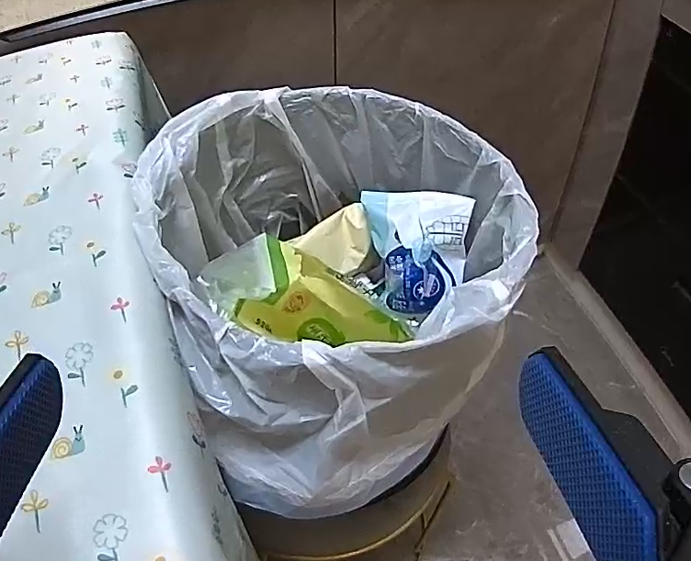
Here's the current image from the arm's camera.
how far apart the spot at pixel <608, 106> and the trash bin located at <335, 400>
a) 88.8 centimeters
b) 48.8 centimeters
c) 161.4 centimeters
d) 26.8 centimeters
a)

Where along the depth axis is the spot at pixel <107, 403>, counting from the camera?
a) 95.9 centimeters
b) 49.5 centimeters
c) 25.6 centimeters
d) 185.6 centimeters
c)

how far away is the spot at pixel <189, 408> from the spot at pixel <193, 95>
a) 50.8 centimeters
b) 79.5 centimeters
a)

Estimate how far from the lens the trash bin located at <335, 400> is.
a) 45.2 centimeters
b) 28.9 centimeters
b)

what depth is the spot at pixel <317, 298> at
a) 18.7 centimeters
b) 33.4 centimeters
b)

